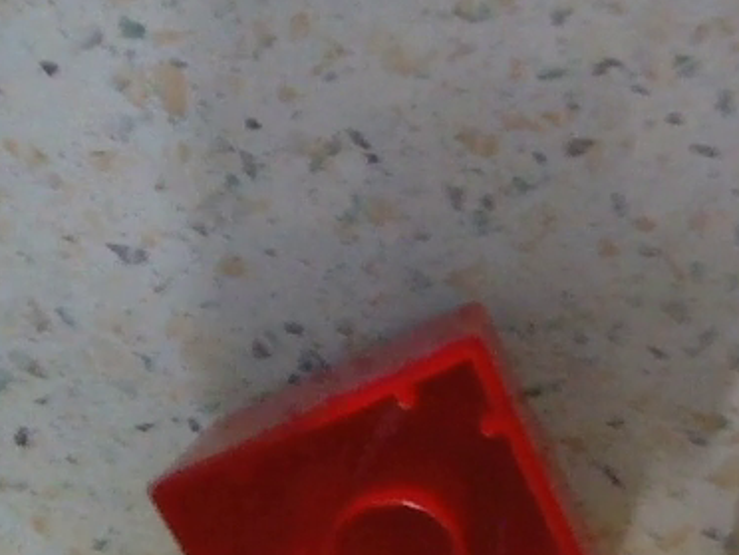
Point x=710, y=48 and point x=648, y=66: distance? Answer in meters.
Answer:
0.007
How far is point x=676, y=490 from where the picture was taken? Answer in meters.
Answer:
0.085
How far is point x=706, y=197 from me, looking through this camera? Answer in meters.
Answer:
0.081
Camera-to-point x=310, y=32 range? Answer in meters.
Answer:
0.085
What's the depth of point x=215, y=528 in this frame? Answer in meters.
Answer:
0.069
